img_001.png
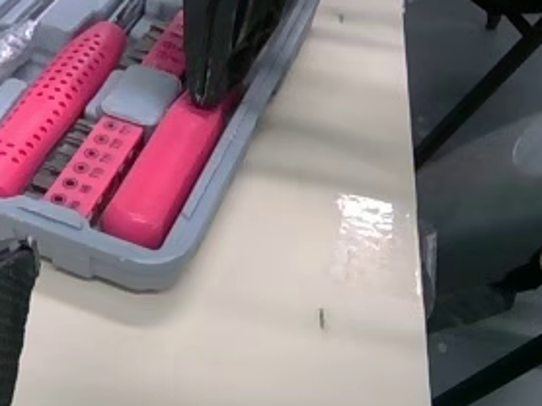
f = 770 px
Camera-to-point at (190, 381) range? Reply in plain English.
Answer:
22.0 cm.
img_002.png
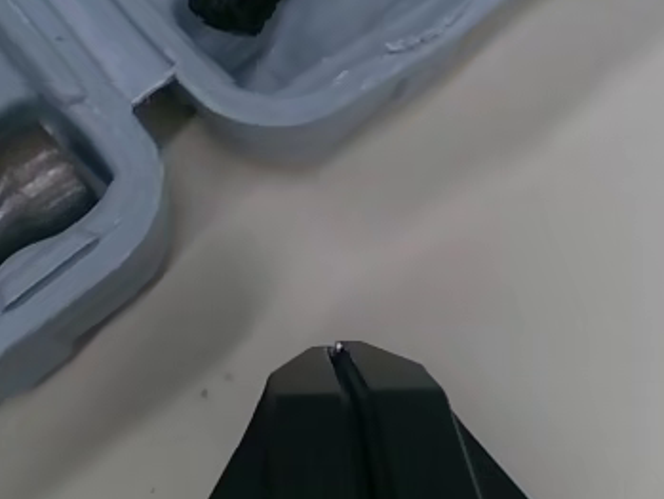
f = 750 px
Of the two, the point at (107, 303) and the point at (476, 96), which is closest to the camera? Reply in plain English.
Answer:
The point at (107, 303), I think.
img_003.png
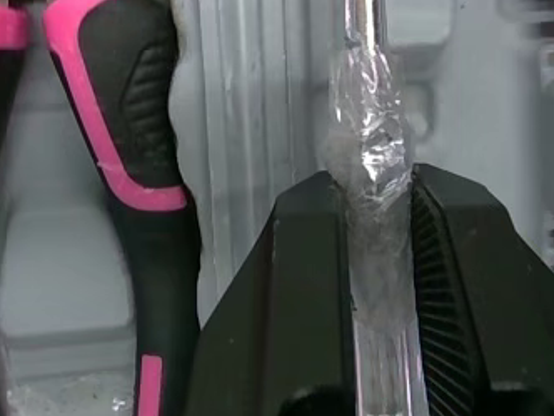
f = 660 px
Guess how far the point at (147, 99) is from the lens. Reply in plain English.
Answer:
Around 11.5 cm.
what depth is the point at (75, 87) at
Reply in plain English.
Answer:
The camera is 11.3 cm from the point at (75, 87).
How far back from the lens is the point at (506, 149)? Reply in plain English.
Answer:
The point at (506, 149) sits about 13.2 cm away.
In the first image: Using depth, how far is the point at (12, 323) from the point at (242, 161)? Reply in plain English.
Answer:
They're about 19.2 cm apart.
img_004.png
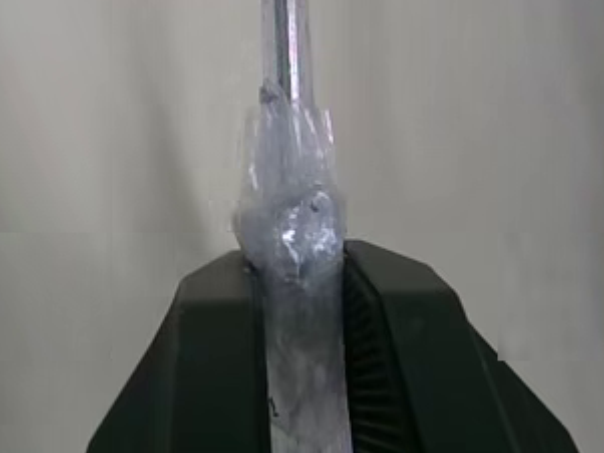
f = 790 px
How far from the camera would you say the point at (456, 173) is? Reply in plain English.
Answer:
Roughly 15.6 cm from the viewpoint.
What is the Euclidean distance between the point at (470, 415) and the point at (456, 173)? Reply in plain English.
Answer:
That's roughly 9.5 cm.
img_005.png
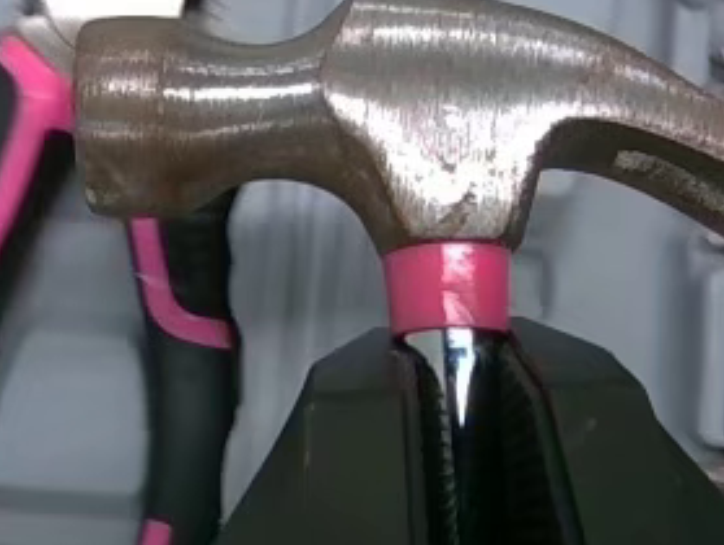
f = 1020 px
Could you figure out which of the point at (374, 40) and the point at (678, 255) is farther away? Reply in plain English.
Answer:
The point at (678, 255).
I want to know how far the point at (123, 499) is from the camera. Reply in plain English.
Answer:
I'd say 16.5 cm.
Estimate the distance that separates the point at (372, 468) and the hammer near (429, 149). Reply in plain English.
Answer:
About 3.5 cm apart.
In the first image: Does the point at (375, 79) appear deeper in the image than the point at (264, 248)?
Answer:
Yes.
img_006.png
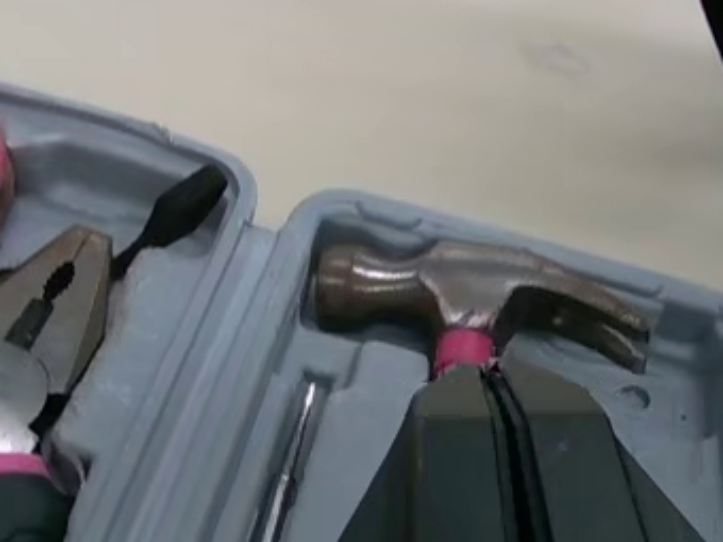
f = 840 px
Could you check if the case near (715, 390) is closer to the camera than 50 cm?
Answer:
Yes.
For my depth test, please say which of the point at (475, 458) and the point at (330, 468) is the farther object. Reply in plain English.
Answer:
The point at (330, 468) lies farther out.
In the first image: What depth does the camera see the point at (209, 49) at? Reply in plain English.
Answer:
The camera is 25.8 cm from the point at (209, 49).
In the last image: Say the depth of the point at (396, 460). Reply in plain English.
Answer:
7.7 cm.
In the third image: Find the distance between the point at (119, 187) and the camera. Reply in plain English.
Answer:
The point at (119, 187) sits about 11.8 cm away.
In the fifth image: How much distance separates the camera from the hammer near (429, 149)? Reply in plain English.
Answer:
Roughly 9.6 cm from the viewpoint.
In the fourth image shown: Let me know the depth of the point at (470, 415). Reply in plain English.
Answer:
The point at (470, 415) sits about 6.6 cm away.
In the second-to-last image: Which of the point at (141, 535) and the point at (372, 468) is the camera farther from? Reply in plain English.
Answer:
The point at (141, 535) is deeper.
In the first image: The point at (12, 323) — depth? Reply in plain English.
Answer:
Somewhere near 9.4 cm.
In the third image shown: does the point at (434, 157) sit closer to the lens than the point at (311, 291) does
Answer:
No.
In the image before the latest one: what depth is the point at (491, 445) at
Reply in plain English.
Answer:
It's about 9.1 cm away.
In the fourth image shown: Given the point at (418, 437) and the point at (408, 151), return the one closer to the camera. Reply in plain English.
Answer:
The point at (418, 437).
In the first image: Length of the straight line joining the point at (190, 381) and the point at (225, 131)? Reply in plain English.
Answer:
I get 9.0 cm.
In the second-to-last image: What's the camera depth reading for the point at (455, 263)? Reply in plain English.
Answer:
Estimated at 9.6 cm.
